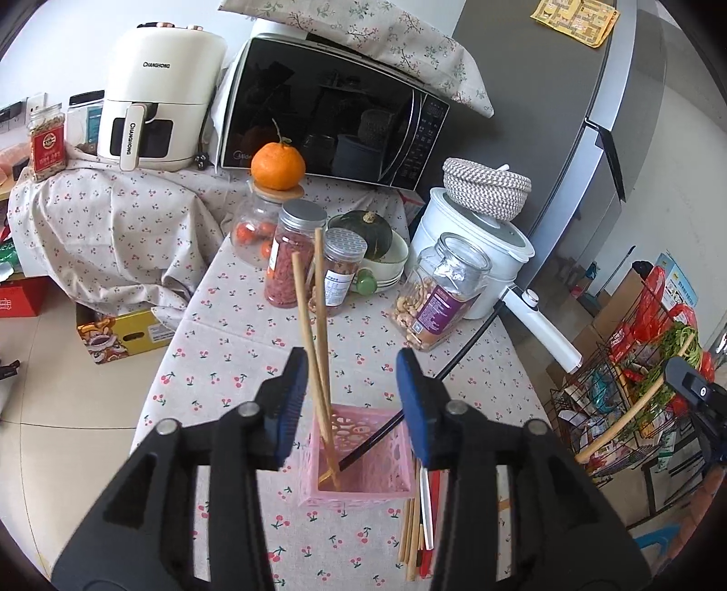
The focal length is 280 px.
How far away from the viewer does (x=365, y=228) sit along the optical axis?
1.449ft

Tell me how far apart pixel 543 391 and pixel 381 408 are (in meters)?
0.953

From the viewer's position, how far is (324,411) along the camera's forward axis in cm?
18.0

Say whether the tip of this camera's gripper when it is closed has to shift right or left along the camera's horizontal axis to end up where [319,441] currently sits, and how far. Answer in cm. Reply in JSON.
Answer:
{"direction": "left", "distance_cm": 2.2}

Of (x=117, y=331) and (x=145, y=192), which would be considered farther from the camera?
(x=117, y=331)

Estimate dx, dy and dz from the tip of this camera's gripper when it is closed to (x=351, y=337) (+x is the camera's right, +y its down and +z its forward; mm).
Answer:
(0, 39, 262)

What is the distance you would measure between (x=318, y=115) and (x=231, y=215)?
25.7 centimetres

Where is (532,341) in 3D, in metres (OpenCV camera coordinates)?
(0.855, 0.262, 1.101)

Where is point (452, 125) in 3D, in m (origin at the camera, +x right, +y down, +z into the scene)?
(0.301, -0.477, 0.696)

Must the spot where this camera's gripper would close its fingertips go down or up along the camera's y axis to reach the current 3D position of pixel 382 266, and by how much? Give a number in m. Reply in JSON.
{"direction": "up", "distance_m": 0.065}

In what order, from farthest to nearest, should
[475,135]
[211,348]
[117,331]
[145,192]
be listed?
[475,135]
[117,331]
[145,192]
[211,348]

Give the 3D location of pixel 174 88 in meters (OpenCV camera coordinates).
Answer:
(-0.306, -0.341, 0.318)

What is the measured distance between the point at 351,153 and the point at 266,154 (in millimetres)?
216

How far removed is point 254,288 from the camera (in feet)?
1.314

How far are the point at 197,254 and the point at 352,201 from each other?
36.6 cm

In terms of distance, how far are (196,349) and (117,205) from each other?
1.051ft

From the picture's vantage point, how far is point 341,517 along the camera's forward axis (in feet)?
0.652

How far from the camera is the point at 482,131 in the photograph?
0.619 metres

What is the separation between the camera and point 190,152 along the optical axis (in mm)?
439

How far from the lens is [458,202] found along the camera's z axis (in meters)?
0.456

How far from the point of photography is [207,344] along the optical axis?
0.301 metres

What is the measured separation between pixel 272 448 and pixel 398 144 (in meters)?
0.593

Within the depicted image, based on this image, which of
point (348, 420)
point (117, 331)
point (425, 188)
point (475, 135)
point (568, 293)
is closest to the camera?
point (348, 420)

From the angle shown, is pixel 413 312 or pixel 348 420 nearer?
pixel 348 420

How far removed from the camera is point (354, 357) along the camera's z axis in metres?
0.366

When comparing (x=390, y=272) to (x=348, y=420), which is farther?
(x=390, y=272)

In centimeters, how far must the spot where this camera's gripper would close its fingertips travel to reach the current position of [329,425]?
8.6
